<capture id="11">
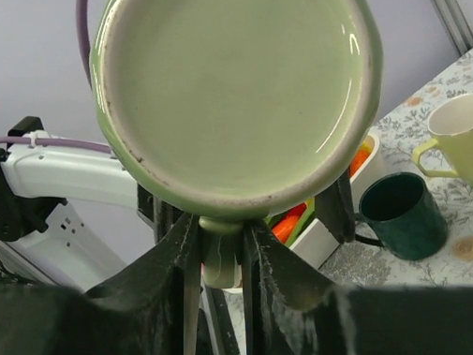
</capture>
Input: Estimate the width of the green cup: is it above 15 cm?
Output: no
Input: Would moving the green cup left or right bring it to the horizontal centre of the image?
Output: left
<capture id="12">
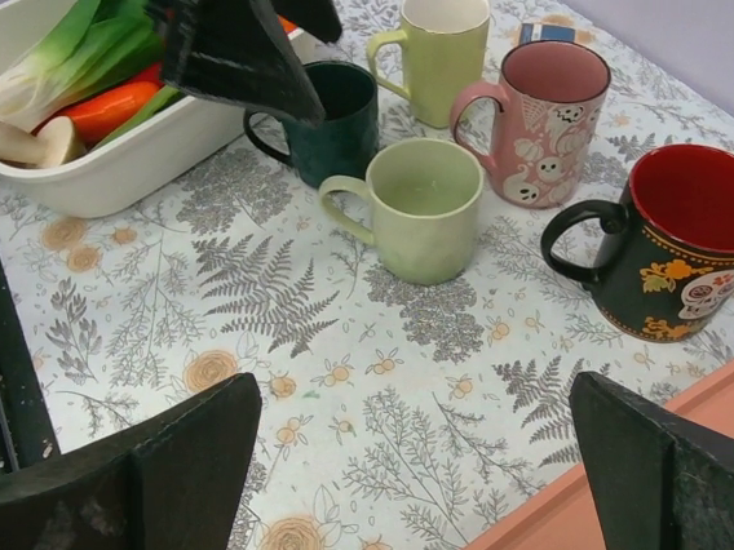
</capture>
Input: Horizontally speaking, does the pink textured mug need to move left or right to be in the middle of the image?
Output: left
